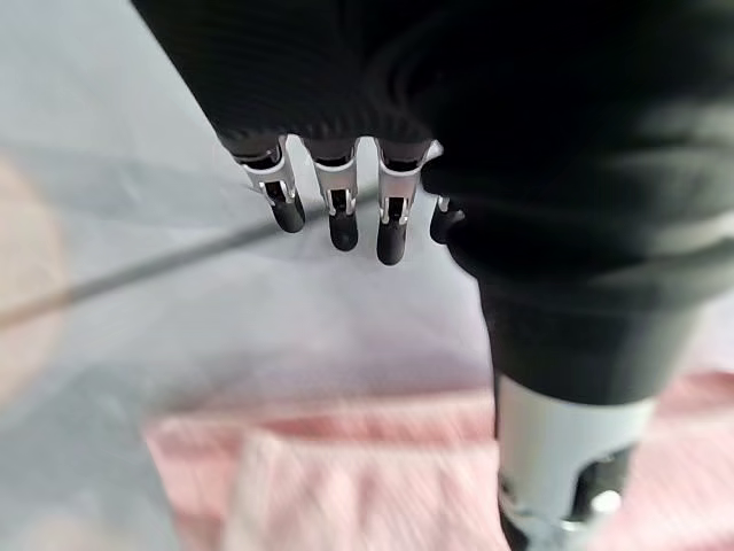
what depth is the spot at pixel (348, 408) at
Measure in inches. 8.9 inches.
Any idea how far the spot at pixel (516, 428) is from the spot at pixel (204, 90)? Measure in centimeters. 10.0 centimeters.
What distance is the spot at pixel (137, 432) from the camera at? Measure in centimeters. 24.0 centimeters.
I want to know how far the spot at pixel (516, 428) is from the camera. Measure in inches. 3.3 inches.
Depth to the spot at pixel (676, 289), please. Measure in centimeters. 5.3 centimeters.
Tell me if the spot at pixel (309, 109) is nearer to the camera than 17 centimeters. Yes.
